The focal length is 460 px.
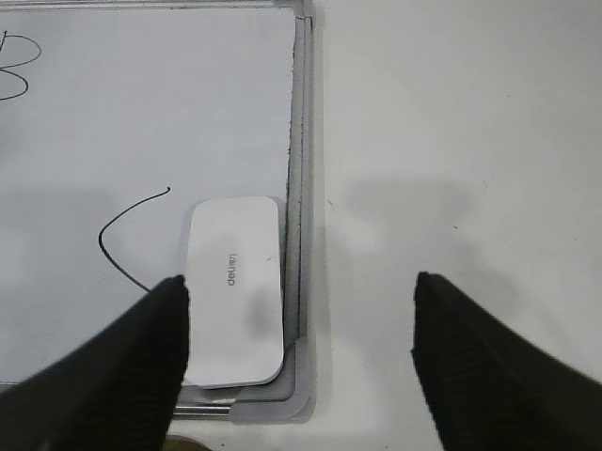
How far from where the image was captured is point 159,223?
34.4 cm

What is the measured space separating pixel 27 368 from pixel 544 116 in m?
0.429

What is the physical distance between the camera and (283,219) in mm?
339

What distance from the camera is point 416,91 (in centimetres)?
42.1

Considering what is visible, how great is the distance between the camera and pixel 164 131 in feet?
1.306

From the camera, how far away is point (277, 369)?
0.254 m

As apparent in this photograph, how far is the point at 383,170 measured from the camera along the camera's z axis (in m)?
0.370

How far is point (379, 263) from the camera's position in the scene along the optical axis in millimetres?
324

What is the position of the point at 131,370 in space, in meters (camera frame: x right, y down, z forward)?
(-0.030, 0.029, 0.082)

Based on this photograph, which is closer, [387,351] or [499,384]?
[499,384]

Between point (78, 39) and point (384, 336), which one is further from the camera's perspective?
point (78, 39)

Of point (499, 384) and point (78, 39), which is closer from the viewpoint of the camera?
point (499, 384)

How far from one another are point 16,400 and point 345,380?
23.6 centimetres

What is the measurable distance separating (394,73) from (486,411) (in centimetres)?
39.4

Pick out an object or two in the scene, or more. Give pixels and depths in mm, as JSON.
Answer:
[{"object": "white eraser", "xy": [235, 289], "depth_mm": 274}]

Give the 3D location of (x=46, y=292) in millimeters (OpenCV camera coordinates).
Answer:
(-174, 57, 315)

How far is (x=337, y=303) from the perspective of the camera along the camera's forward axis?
30.8 centimetres

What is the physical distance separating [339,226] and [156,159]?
16.1cm
